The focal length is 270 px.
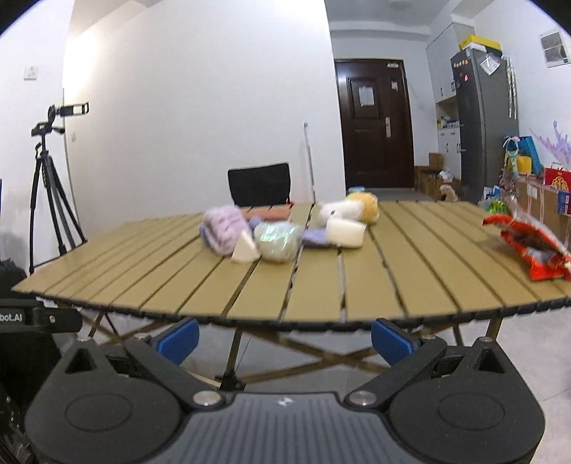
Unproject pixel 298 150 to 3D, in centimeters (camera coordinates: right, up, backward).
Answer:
(8.3, 76.7, -178.0)

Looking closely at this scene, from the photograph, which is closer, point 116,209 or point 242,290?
point 242,290

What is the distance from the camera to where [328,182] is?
1832 millimetres

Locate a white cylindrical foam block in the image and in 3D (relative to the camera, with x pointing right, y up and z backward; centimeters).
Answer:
(344,232), at (8.5, 3.8, -38.2)

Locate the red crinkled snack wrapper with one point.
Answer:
(531, 250)

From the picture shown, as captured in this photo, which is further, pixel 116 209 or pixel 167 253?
pixel 116 209

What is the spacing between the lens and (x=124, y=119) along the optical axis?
186.4 centimetres

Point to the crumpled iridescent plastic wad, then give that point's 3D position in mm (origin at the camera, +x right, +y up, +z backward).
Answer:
[278,241], at (-10, 23, -351)

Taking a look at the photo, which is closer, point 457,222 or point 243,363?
point 457,222

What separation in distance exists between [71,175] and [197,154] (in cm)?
179.3

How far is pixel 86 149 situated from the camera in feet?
6.680

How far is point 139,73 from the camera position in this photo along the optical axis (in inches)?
66.11

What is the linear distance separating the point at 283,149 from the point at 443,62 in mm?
3042

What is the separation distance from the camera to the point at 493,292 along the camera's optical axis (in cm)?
23.1

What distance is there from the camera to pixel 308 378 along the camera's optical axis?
76.6cm

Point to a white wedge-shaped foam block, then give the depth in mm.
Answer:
(244, 251), 380 mm

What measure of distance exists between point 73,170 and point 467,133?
435.8 cm

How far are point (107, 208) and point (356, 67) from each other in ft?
12.942

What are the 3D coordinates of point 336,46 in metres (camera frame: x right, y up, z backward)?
(0.782, 3.338, -3.152)

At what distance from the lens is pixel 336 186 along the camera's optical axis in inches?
72.14

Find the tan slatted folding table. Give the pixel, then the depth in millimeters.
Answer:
(321, 285), 299 millimeters

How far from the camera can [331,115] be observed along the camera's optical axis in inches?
64.79
